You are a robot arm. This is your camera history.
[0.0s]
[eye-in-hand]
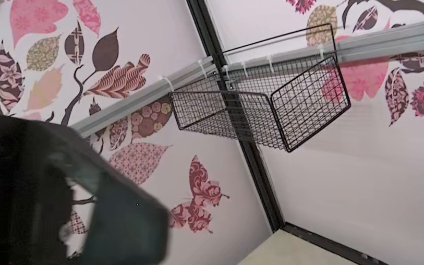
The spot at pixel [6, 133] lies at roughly 15 centimeters from the camera.
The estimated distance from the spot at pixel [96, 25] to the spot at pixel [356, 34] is 51 centimeters.
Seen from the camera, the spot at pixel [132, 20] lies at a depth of 77 centimeters.
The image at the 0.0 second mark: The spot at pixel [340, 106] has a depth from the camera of 63 centimeters.
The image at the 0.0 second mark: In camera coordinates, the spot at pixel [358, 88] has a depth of 59 centimeters.
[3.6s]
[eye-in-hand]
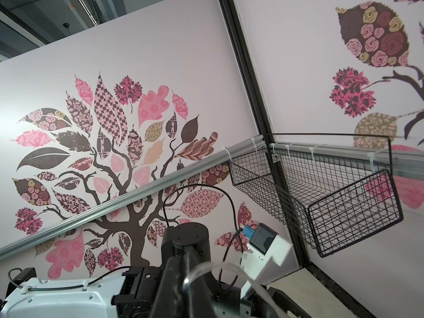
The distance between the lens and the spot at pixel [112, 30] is 56 centimeters.
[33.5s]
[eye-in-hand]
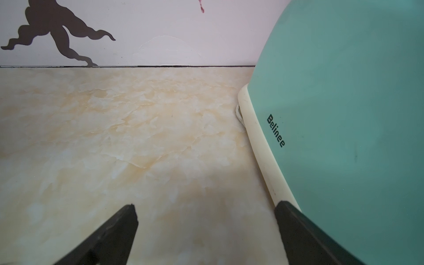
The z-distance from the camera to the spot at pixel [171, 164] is 22 centimeters.
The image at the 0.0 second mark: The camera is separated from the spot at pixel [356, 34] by 54 centimeters.
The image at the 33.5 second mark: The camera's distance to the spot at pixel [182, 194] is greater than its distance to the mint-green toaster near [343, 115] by 8 centimeters.
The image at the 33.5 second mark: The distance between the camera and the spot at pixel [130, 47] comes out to 41 centimeters.
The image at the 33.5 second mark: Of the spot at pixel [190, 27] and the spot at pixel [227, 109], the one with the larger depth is the spot at pixel [190, 27].
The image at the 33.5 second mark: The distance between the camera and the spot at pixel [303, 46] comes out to 16 centimeters.
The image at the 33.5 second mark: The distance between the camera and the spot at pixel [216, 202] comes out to 19 centimeters.
